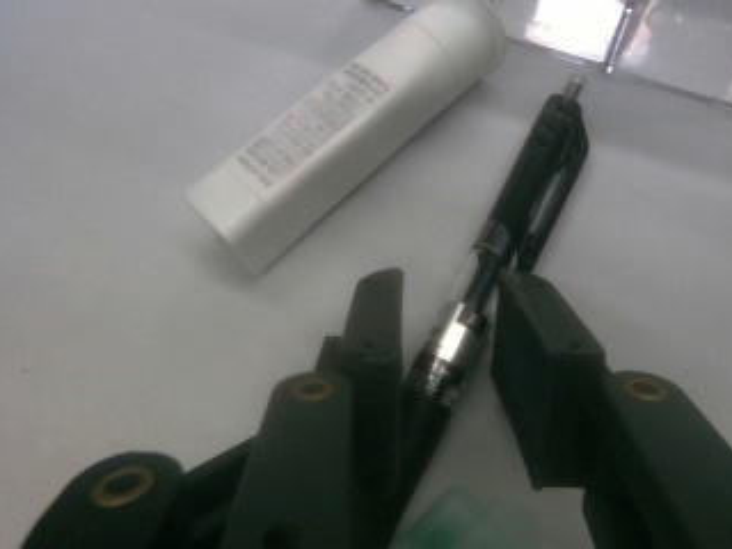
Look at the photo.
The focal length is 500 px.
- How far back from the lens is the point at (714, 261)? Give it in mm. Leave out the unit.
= 113
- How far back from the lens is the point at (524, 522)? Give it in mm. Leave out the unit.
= 95
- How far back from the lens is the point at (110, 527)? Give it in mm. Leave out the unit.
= 52
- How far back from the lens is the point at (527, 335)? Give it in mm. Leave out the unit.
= 75
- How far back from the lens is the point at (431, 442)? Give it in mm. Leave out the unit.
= 97
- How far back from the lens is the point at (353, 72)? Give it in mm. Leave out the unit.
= 123
